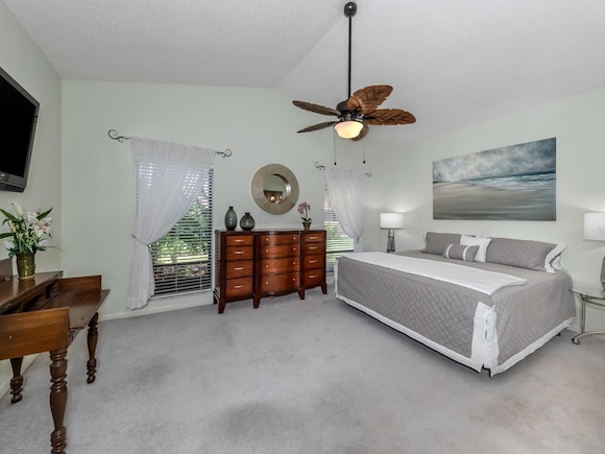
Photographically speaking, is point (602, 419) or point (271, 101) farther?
point (271, 101)

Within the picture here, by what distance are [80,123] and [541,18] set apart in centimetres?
468

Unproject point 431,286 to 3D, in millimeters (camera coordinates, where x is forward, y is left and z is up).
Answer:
(2329, -1176, -545)

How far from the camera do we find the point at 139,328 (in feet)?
9.53

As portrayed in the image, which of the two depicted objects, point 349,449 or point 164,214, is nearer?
point 349,449

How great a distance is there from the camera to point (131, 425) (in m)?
1.54

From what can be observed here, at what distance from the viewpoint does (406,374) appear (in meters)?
2.05

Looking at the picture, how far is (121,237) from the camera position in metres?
3.22

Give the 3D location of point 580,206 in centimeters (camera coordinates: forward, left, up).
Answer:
(283, -308, 23)

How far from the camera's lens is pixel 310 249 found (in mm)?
3895

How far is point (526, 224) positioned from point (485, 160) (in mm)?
1026

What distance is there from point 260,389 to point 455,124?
4.31 meters

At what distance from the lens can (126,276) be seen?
3.26 meters

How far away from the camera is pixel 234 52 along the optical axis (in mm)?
2881

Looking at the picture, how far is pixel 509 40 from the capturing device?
95.1 inches

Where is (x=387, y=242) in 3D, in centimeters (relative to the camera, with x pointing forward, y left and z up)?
(506, -168, -32)

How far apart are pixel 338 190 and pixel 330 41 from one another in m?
2.32

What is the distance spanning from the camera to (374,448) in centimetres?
139

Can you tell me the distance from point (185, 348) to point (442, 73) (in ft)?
13.5

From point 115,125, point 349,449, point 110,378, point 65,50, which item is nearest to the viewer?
point 349,449

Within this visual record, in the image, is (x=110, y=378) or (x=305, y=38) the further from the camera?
(x=305, y=38)

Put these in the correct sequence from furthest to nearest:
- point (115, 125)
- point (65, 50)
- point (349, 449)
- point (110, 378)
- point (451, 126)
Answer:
point (451, 126) → point (115, 125) → point (65, 50) → point (110, 378) → point (349, 449)

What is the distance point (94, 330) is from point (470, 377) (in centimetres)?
297
